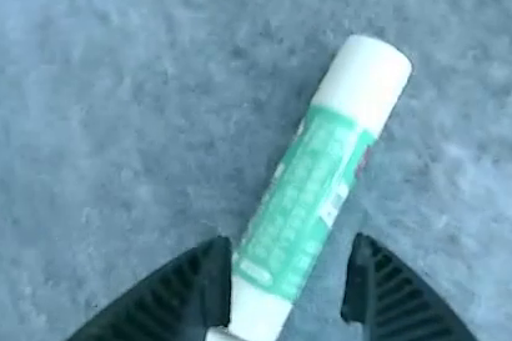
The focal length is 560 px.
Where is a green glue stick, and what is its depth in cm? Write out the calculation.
Position in the image: (320, 172)
Edge pixels: (235, 335), (383, 41)
Size in pixels = √((383 − 235)² + (335 − 41)²) = 329 px
True size ≈ 8.2 cm
Depth = focal length × true size ÷ size in pixels = 560 × 8.2 ÷ 329 = 14.0 cm
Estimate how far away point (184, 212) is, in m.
0.16
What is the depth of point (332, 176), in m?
0.14
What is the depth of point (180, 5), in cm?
16.9
